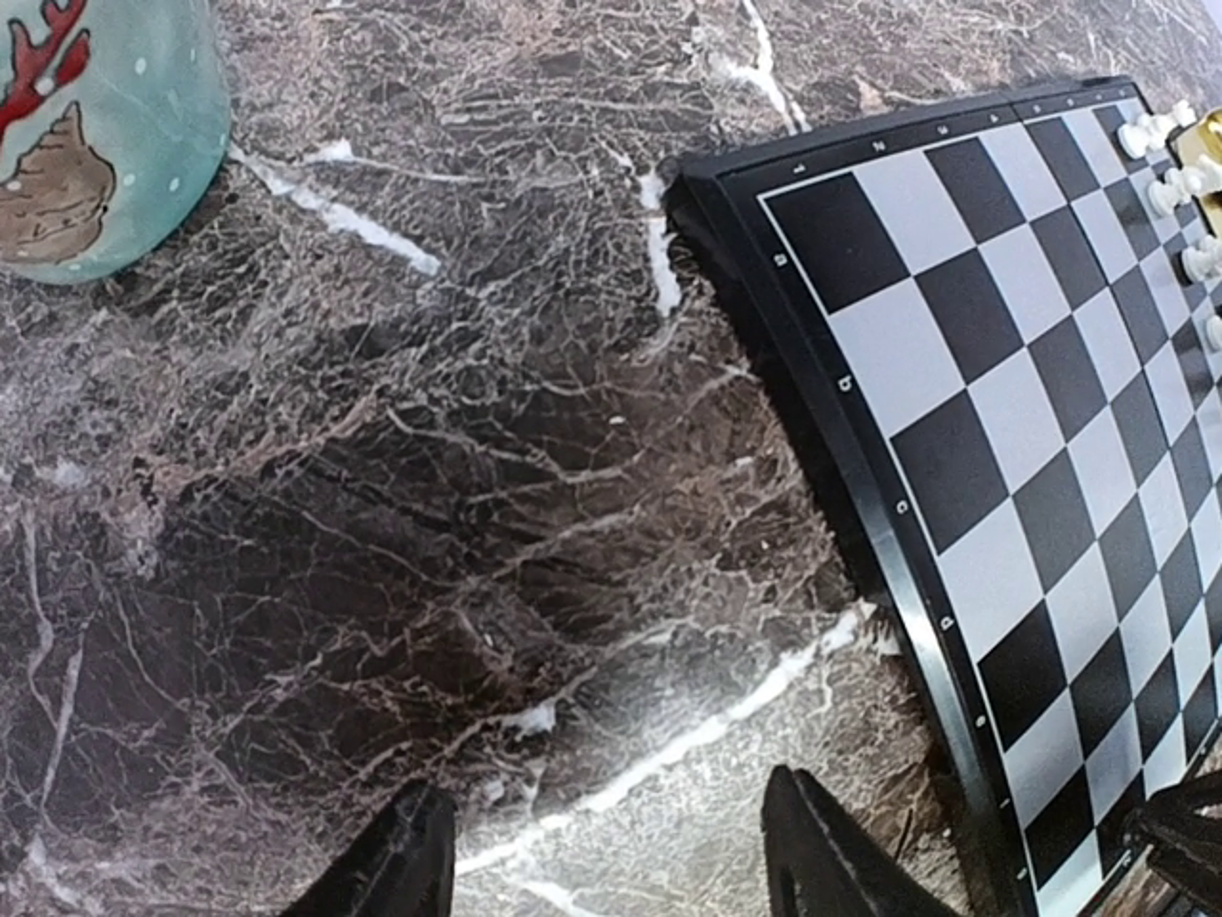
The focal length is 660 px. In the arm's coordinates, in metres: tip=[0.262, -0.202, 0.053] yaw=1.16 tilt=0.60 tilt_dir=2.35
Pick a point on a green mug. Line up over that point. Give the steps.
Green mug: at (117, 96)
Where the gripper would land: (560, 735)
Offset right in the image ≈ -0.086 m
Offset up in the image ≈ 0.115 m
Image right, in the arm's axes = (cos(yaw), sin(yaw)) = (cos(1.16), sin(1.16)) = (0.399, 0.917)
Image up, in the arm's axes = (-sin(yaw), cos(yaw)) = (-0.917, 0.399)
Move = offset right * image right + offset up * image up = -0.086 * (0.399, 0.917) + 0.115 * (-0.917, 0.399) = (-0.140, -0.033) m
Goal = tip + move = (0.262, -0.202) + (-0.140, -0.033) = (0.122, -0.235) m
Distance to move = sqrt((-0.140)^2 + (-0.033)^2) = 0.144 m
Lined up already (within 0.02 m)? 0.144 >= 0.02, so no
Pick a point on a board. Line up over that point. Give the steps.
Board: at (957, 268)
Where the gripper would land: (560, 735)
Offset right in the image ≈ 0.106 m
Offset up in the image ≈ 0.112 m
Image right, in the arm's axes = (cos(yaw), sin(yaw)) = (cos(1.16), sin(1.16)) = (0.399, 0.917)
Image up, in the arm's axes = (-sin(yaw), cos(yaw)) = (-0.917, 0.399)
Move = offset right * image right + offset up * image up = 0.106 * (0.399, 0.917) + 0.112 * (-0.917, 0.399) = (-0.060, 0.142) m
Goal = tip + move = (0.262, -0.202) + (-0.060, 0.142) = (0.202, -0.060) m
Distance to move = sqrt((-0.060)^2 + 0.142^2) = 0.154 m
Lined up already (within 0.02 m)? 0.154 >= 0.02, so no
